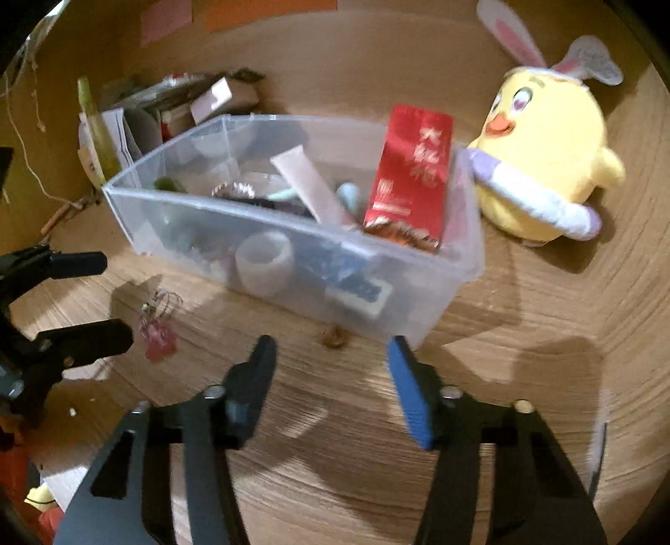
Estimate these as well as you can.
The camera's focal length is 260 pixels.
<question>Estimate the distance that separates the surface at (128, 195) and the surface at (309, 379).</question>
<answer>around 167 mm</answer>
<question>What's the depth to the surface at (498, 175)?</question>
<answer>around 147 mm</answer>
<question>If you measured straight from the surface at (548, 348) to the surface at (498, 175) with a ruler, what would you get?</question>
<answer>around 131 mm</answer>
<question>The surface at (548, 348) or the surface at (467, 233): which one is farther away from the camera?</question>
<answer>the surface at (548, 348)</answer>
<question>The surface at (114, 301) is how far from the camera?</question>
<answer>around 161 mm</answer>
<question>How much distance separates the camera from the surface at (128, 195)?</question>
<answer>around 129 mm</answer>
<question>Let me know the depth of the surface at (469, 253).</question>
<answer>around 88 mm</answer>
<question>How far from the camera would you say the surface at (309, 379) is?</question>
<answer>around 130 mm</answer>
